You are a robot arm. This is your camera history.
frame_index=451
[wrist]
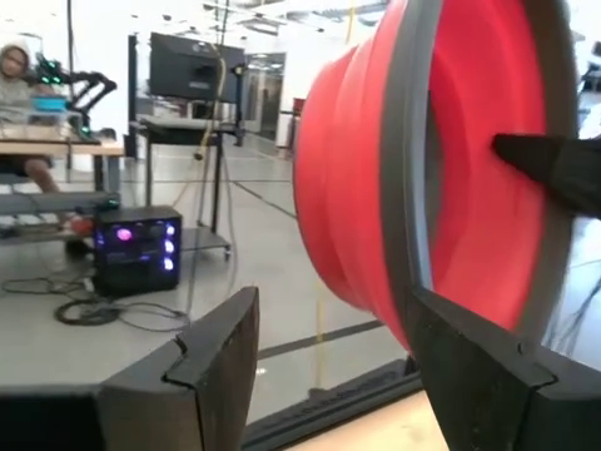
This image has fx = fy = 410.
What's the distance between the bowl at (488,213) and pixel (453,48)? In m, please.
0.10
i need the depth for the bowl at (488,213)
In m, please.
0.25
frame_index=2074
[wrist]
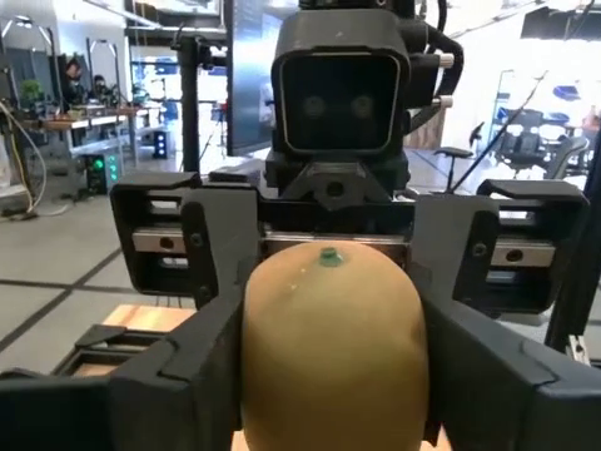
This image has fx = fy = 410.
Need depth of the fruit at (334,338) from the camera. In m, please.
0.08
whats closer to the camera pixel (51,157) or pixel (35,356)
pixel (35,356)
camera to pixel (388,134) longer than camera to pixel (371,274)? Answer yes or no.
yes
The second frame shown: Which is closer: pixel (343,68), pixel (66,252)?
pixel (343,68)
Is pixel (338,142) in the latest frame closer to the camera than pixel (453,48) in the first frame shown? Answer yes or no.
yes
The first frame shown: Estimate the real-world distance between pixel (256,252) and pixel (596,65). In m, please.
4.29
